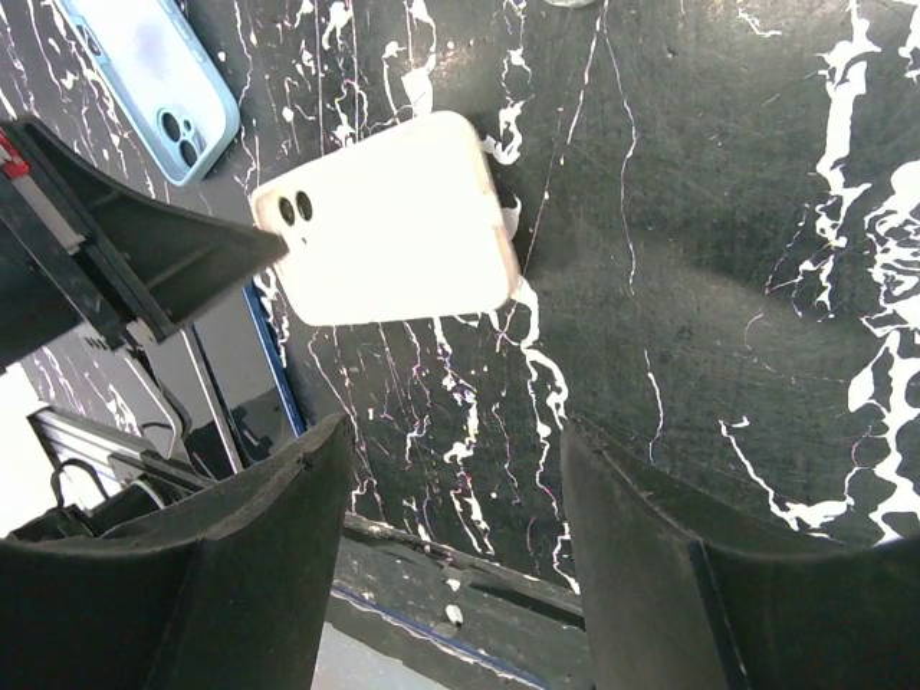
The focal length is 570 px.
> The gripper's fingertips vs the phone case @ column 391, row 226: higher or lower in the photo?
lower
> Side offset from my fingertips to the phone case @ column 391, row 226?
left by 29 millimeters
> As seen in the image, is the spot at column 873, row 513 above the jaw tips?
no
